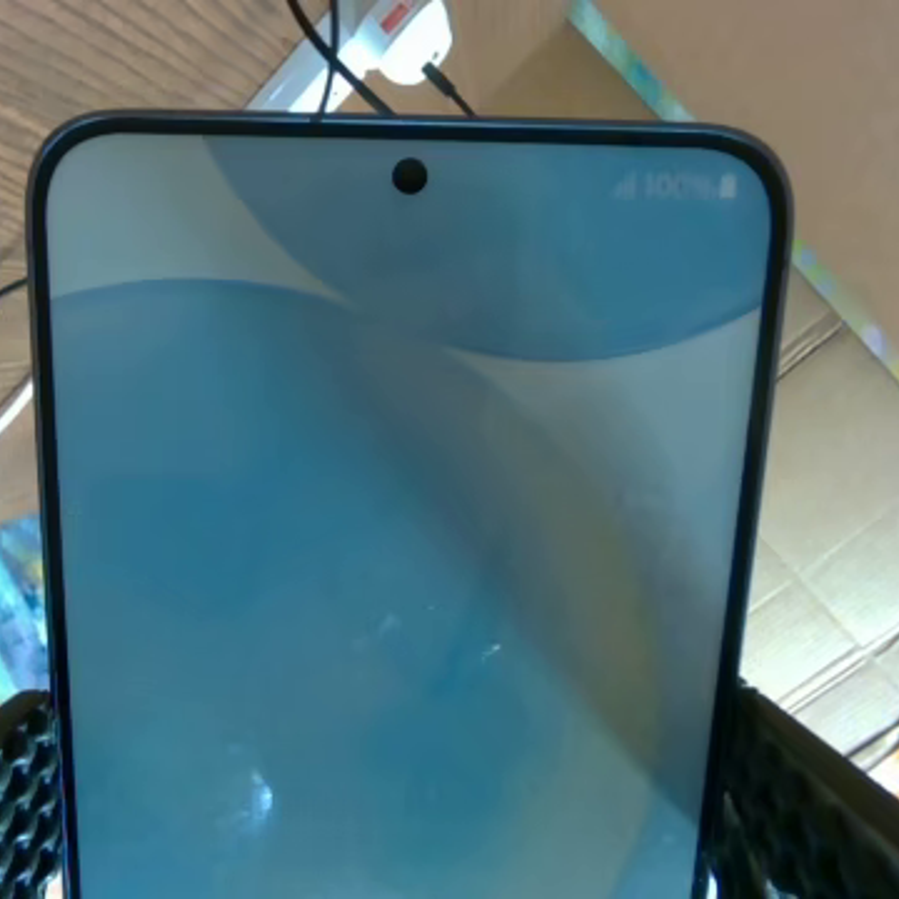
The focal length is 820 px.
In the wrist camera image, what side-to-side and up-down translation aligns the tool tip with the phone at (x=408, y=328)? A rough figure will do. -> Jog 1 cm to the right and 5 cm up.
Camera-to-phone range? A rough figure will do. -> 8 cm or so.
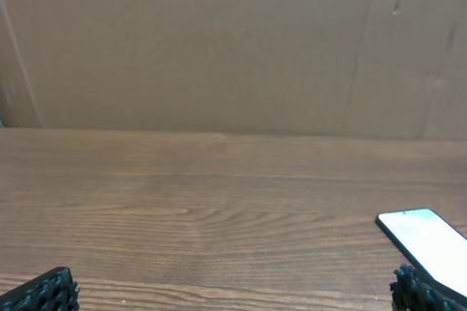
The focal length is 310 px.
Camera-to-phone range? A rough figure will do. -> 33 cm or so.
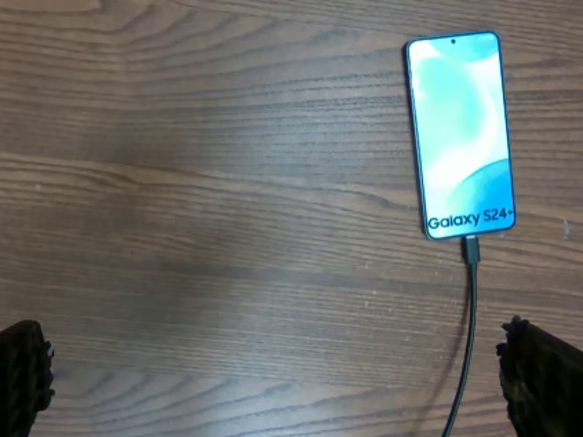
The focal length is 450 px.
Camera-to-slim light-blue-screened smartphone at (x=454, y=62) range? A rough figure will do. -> 34 cm or so.
